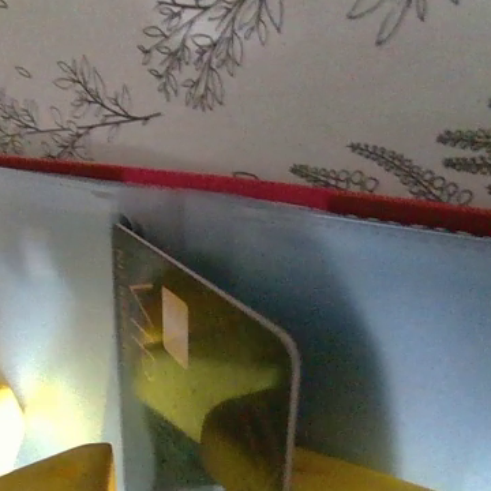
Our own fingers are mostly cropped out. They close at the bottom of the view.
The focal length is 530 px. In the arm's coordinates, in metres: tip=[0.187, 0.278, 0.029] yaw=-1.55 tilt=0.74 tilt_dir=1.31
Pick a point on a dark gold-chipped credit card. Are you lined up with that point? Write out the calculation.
Dark gold-chipped credit card: at (198, 445)
Where the gripper would land, going straight down: (182, 469)
Offset right in the picture ≈ 0.006 m
Offset up in the picture ≈ 0.009 m
Picture right, in the arm's axes = (cos(yaw), sin(yaw)) = (cos(-1.55), sin(-1.55)) = (0.021, -1.000)
Picture up, in the arm's axes = (-sin(yaw), cos(yaw)) = (1.000, 0.021)
Move = offset right × picture right + offset up × picture up = 0.006 × (0.021, -1.000) + 0.009 × (1.000, 0.021) = (0.009, -0.006) m
Goal = tip + move = (0.187, 0.278) + (0.009, -0.006) = (0.196, 0.272) m
Distance to move = √(0.009² + (-0.006)²) = 0.011 m
Lined up (within 0.02 m)? 0.011 < 0.02, so yes
